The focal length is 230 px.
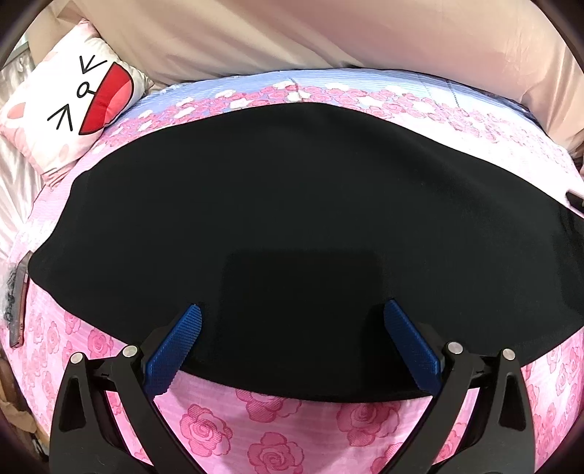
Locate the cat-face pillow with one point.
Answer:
(69, 106)

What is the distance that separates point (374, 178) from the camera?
15.6cm

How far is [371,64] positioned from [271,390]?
48.4 cm

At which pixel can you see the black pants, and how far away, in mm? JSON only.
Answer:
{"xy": [292, 226], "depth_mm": 140}

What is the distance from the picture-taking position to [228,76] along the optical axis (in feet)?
1.252

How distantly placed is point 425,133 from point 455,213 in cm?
13.7

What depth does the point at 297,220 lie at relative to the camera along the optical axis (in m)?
0.143

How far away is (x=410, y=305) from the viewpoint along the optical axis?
108 millimetres

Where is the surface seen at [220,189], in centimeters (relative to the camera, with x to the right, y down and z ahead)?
(-5.3, -3.6, 16.0)

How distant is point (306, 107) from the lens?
0.594ft

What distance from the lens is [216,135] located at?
189mm

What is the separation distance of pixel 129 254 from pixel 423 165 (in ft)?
0.810

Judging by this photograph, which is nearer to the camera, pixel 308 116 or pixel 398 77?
pixel 308 116

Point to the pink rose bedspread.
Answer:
(277,434)

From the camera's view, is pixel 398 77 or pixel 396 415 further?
pixel 398 77

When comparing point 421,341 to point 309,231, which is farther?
point 309,231

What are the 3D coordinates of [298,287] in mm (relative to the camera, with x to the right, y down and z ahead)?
(4, 27, 121)

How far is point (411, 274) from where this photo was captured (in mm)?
118

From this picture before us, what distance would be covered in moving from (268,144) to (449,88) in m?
0.409

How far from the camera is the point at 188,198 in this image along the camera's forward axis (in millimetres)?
159
